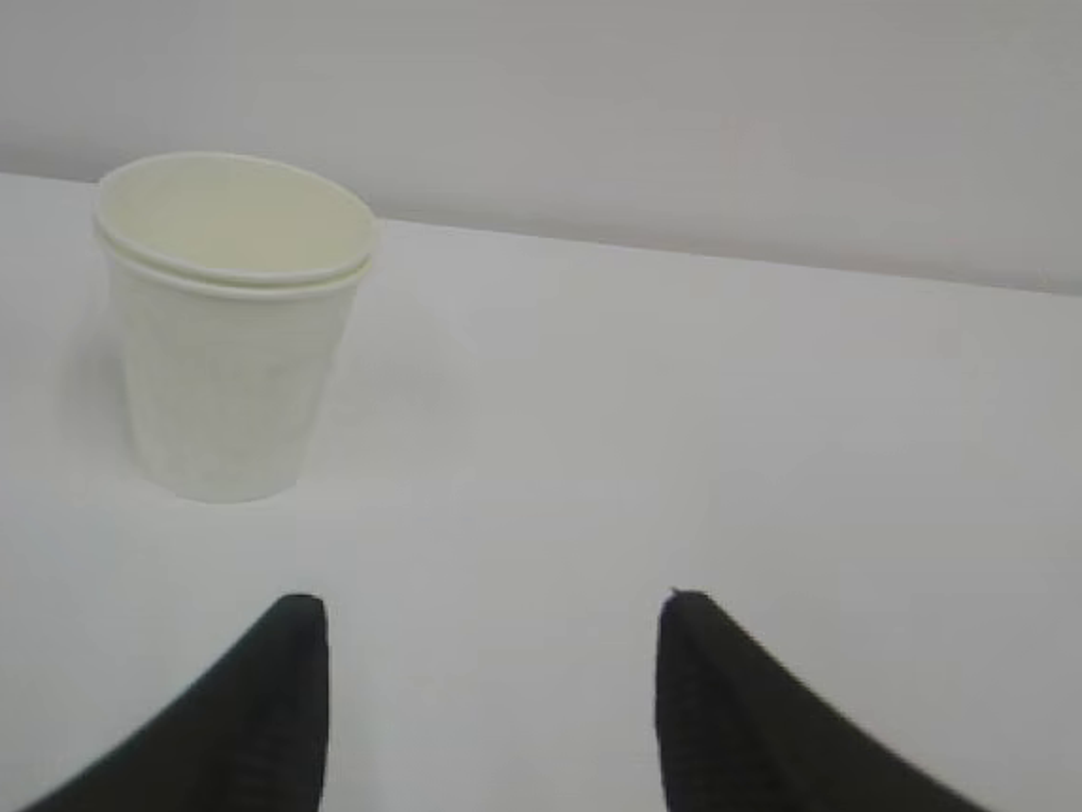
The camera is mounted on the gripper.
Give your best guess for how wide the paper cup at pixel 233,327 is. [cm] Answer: Something like 6.1 cm.
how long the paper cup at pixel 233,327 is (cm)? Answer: My estimate is 10.3 cm.
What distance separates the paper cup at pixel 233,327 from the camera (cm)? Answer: It's about 23.8 cm away.
